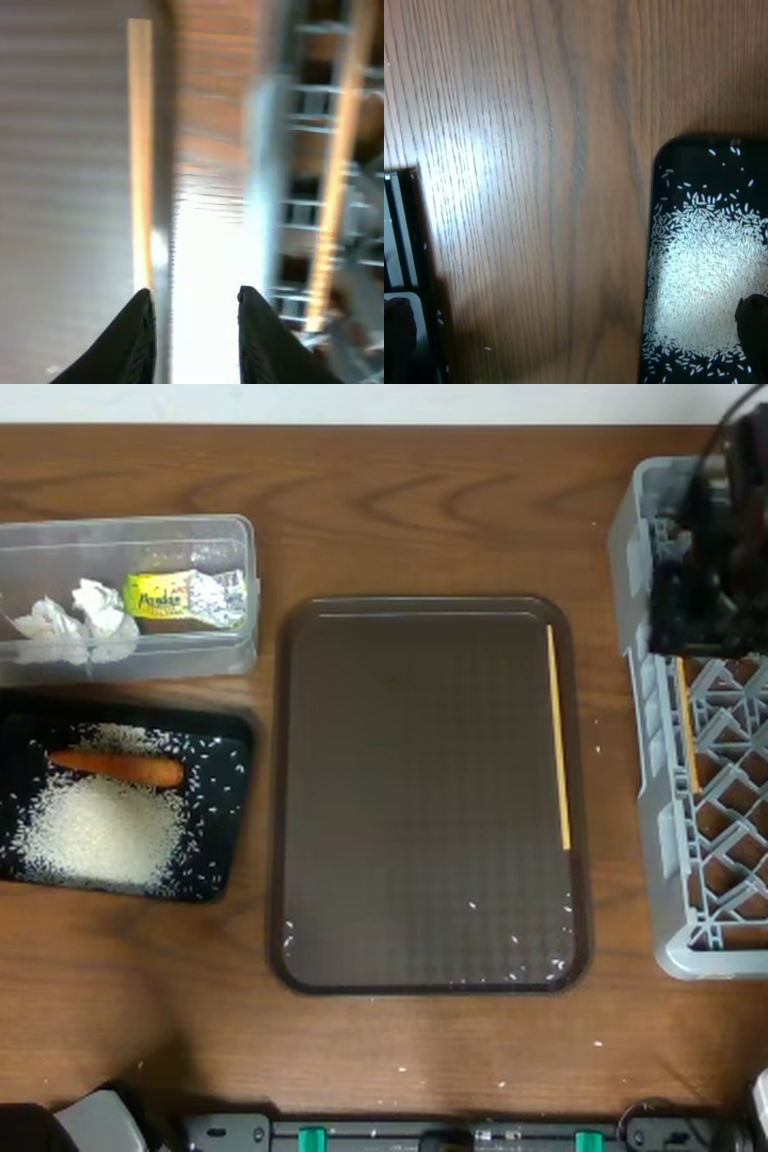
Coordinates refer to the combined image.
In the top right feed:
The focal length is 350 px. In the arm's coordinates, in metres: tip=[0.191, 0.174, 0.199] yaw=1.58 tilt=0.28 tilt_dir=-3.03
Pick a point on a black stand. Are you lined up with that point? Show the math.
Black stand: at (389, 245)
Where the gripper would land: (579, 187)
Gap right in the picture ≈ -0.168 m
Gap up in the picture ≈ -0.053 m
Picture right, in the arm's axes = (cos(yaw), sin(yaw)) = (cos(1.58), sin(1.58)) = (-0.009, 1.000)
Picture up, in the arm's axes = (-sin(yaw), cos(yaw)) = (-1.000, -0.009)
Move = gap right × picture right + gap up × picture up = -0.168 × (-0.009, 1.000) + (-0.053) × (-1.000, -0.009) = (0.055, -0.168) m
New position = tip + move = (0.191, 0.174) + (0.055, -0.168) = (0.246, 0.006) m
Length of the move = √(0.055² + (-0.168)²) = 0.177 m
Lined up (within 0.02 m)? 0.177 ≥ 0.02, so no
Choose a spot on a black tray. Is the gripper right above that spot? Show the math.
Black tray: at (677, 160)
Where the gripper would land: (579, 187)
Gap right in the picture ≈ 0.082 m
Gap up in the picture ≈ 0.025 m
Picture right, in the arm's axes = (cos(yaw), sin(yaw)) = (cos(1.58), sin(1.58)) = (-0.009, 1.000)
Picture up, in the arm's axes = (-sin(yaw), cos(yaw)) = (-1.000, -0.009)
Move = gap right × picture right + gap up × picture up = 0.082 × (-0.009, 1.000) + 0.025 × (-1.000, -0.009) = (-0.026, 0.082) m
New position = tip + move = (0.191, 0.174) + (-0.026, 0.082) = (0.165, 0.256) m
Length of the move = √((-0.026)² + 0.082²) = 0.086 m
Lined up (within 0.02 m)? 0.086 ≥ 0.02, so no
